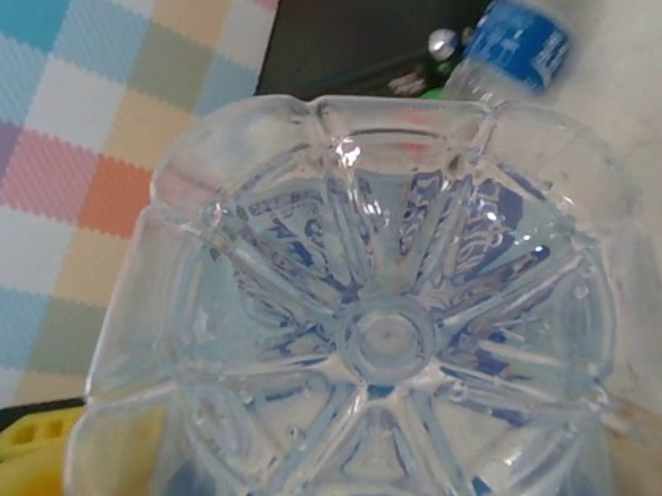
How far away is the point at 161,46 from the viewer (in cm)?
75.9

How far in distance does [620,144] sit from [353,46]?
25.3 cm

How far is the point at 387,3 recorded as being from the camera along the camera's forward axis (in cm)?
50.7

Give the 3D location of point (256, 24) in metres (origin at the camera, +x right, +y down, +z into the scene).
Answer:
(-0.100, -0.301, 0.822)

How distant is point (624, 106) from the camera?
1.245 feet

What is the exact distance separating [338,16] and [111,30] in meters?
0.309

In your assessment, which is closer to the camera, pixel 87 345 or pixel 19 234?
pixel 19 234

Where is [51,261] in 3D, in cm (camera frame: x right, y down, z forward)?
(-31.7, 1.4, 72.8)

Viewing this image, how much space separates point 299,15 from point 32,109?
1.027 feet

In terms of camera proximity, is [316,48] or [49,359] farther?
[49,359]

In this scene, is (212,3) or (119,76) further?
(212,3)

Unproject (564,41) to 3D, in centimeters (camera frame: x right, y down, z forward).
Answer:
(16.0, -14.1, 40.4)

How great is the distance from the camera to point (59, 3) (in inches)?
27.11

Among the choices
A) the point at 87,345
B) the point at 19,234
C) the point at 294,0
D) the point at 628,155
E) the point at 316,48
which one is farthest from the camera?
the point at 87,345

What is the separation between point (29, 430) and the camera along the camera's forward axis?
27.0 centimetres

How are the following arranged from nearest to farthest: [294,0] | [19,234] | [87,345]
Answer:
[294,0]
[19,234]
[87,345]

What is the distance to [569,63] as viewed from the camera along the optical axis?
0.423 meters

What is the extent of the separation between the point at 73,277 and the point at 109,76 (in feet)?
0.781

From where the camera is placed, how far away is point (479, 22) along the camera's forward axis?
0.418 m

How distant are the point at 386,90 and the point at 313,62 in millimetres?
99

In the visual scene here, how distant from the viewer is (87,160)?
0.732 metres

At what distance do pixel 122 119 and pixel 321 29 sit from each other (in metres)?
0.291

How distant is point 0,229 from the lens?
694 millimetres
